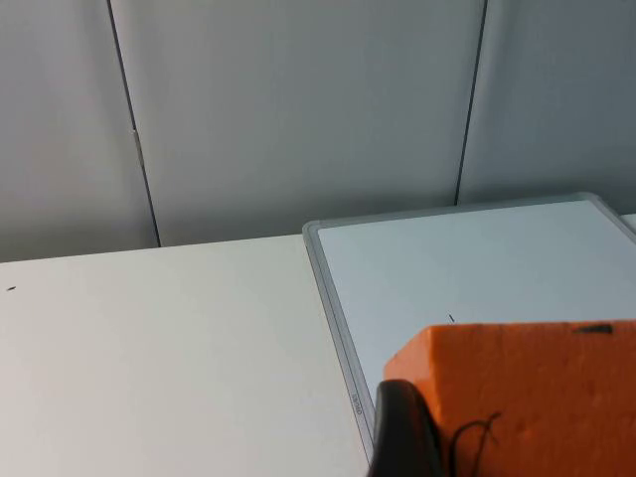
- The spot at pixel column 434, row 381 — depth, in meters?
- approximately 0.104 meters
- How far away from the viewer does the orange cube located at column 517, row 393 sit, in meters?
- approximately 0.103 meters
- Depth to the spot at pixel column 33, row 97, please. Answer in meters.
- approximately 0.678 meters
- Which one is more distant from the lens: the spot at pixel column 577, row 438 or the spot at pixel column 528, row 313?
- the spot at pixel column 528, row 313
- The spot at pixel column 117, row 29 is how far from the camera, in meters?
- approximately 0.647 meters
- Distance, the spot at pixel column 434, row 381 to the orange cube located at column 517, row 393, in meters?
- approximately 0.014 meters
